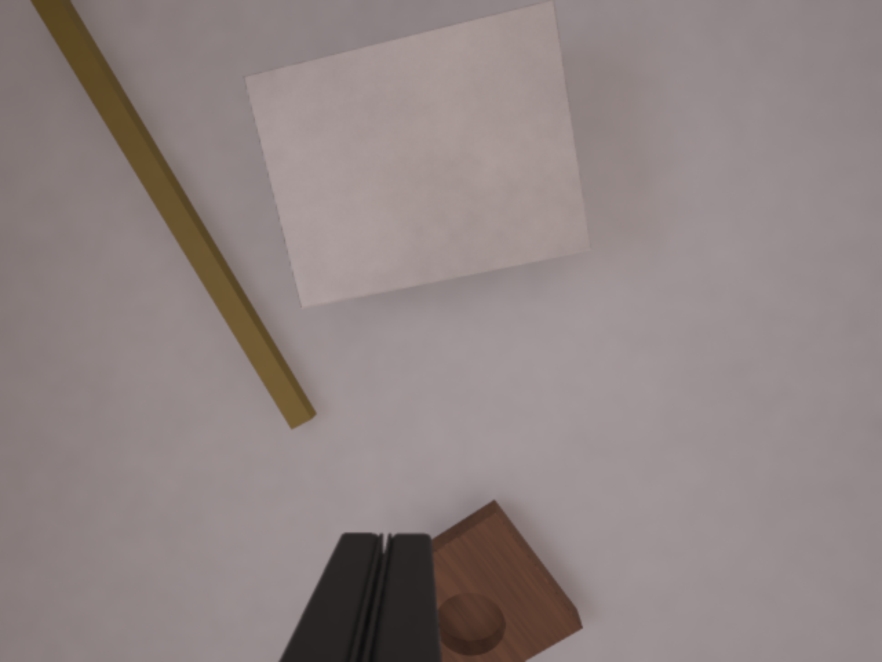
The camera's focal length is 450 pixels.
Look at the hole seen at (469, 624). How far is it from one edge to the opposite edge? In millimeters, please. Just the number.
37
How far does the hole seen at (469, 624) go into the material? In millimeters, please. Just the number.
10
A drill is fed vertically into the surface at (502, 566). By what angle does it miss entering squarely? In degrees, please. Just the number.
0
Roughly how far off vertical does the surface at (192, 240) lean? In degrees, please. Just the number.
90
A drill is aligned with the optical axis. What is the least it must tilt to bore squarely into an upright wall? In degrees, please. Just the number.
80
